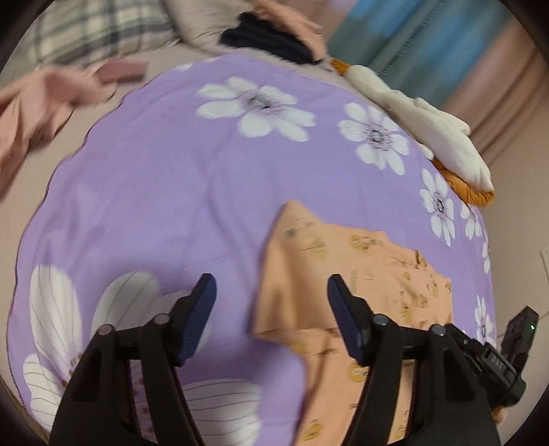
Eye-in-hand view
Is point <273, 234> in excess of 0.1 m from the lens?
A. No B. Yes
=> B
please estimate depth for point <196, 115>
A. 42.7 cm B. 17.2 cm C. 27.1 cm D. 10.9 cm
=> C
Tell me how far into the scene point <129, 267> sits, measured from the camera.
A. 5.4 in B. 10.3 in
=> A
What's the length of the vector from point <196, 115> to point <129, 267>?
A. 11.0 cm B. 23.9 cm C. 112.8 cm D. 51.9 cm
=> B
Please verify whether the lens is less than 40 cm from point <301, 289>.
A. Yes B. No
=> A
